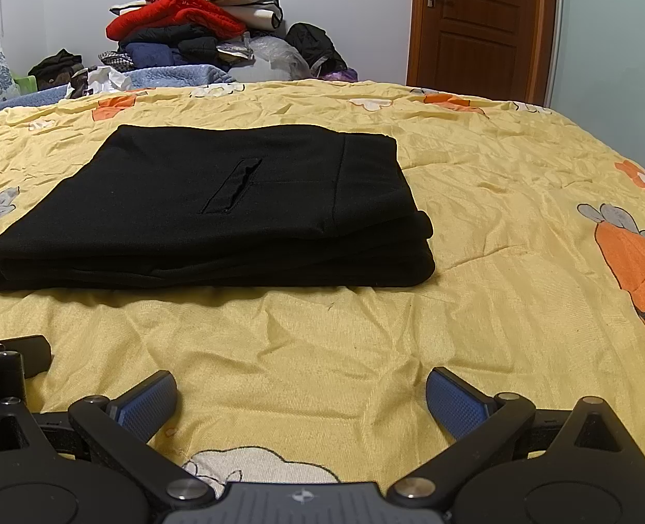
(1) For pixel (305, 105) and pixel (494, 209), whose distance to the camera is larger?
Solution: Pixel (305, 105).
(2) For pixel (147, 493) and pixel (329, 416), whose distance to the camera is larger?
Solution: Pixel (329, 416).
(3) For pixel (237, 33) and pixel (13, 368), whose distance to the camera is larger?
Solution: Pixel (237, 33).
